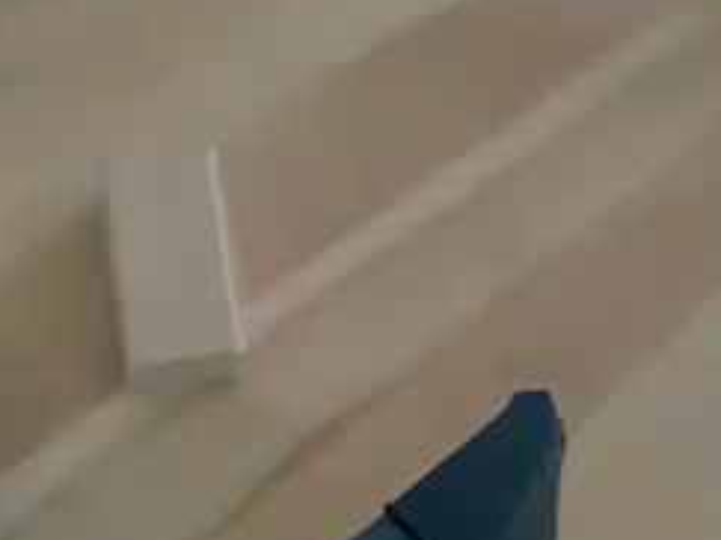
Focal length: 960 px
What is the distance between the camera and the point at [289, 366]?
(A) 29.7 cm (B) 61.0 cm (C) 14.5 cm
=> A
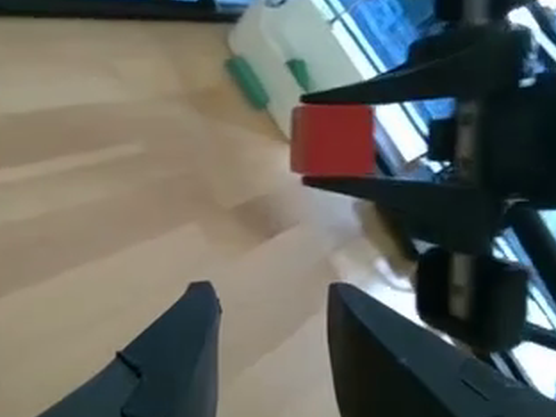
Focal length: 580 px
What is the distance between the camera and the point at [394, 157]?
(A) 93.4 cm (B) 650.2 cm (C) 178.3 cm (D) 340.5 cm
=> A
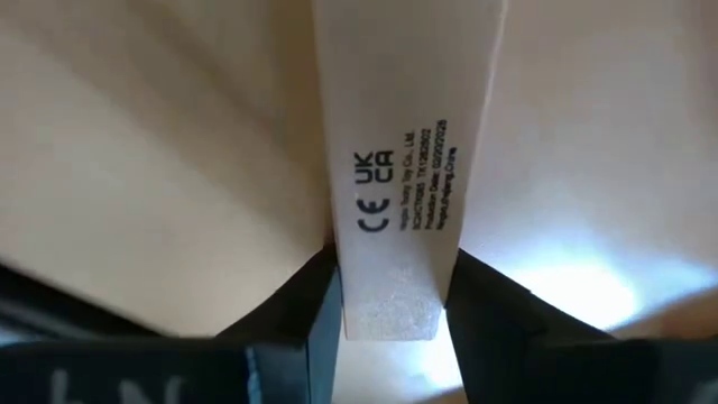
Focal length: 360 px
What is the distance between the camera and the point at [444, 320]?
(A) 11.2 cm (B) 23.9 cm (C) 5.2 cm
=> A
